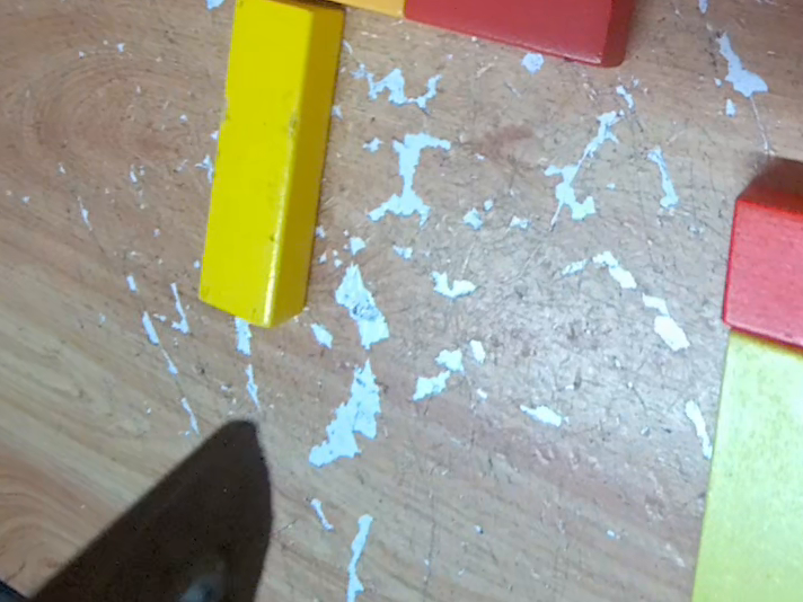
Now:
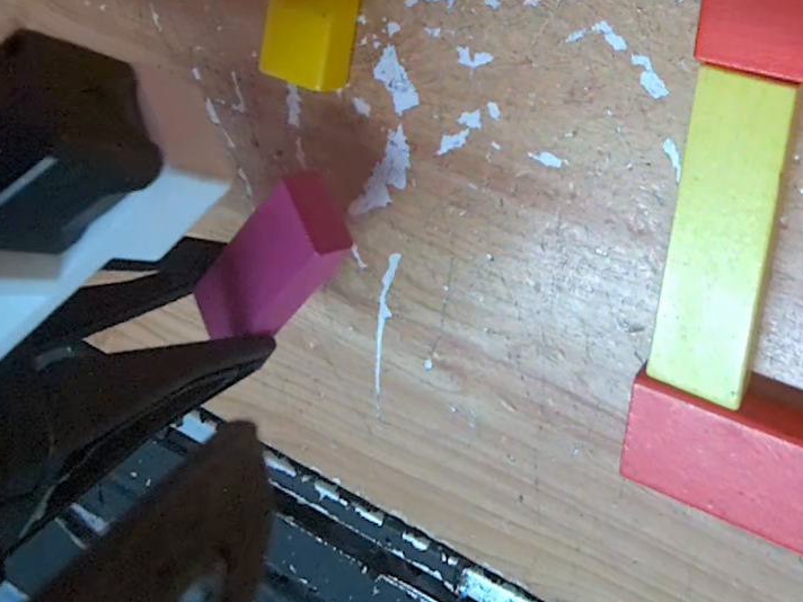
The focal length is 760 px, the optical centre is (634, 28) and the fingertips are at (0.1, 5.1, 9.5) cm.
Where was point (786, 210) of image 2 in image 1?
out of view
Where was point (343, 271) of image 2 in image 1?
[305, 530]
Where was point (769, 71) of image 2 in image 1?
out of view
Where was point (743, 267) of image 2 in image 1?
[795, 580]
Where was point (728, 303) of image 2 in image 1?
out of view
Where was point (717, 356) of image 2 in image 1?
out of view
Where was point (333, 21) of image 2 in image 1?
[283, 244]
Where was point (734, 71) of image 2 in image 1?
[773, 342]
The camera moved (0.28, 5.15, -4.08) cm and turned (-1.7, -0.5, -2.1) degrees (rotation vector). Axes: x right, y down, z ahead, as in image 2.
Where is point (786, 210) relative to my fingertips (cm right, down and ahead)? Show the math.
In image 1: out of view, so can't triangulate
Depth by eye: about 22.5 cm
Right of the camera: about 4.5 cm
Down from the camera: about 5.0 cm
From the fingertips = (right, down, depth) - fingertips = (4.5, 5.0, 22.5) - (0.1, 5.1, 9.5) = (4.4, -0.1, 13.0) cm
Would the fingertips close on that exact spot? no
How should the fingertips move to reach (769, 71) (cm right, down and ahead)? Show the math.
In image 1: out of view, so can't triangulate
Depth by eye: about 21.2 cm
Right of the camera = (x - centre x) * depth / focal length = (769 - 634) * 21.2 / 760 = 3.8 cm
Down from the camera = (y - centre y) * depth / focal length = (71 - 28) * 21.2 / 760 = 1.2 cm
From the fingertips = (right, down, depth) - fingertips = (3.8, 1.2, 21.2) - (0.1, 5.1, 9.5) = (3.7, -3.9, 11.7) cm
Would the fingertips close on that exact spot? no
